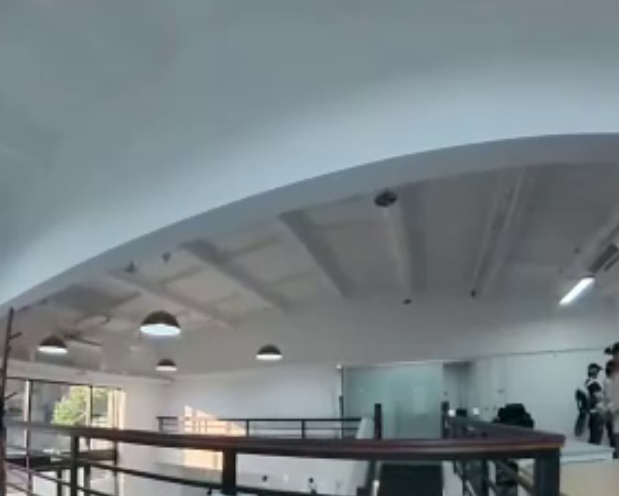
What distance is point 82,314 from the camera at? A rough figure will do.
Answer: 19 ft.
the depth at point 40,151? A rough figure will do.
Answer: 10 ft.
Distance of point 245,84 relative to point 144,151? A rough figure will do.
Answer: 3 ft.
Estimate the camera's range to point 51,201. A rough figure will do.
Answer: 9 ft.
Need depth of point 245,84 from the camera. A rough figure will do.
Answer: 7 ft.
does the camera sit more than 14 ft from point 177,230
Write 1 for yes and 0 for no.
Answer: 0
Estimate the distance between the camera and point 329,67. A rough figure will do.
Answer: 6 ft.
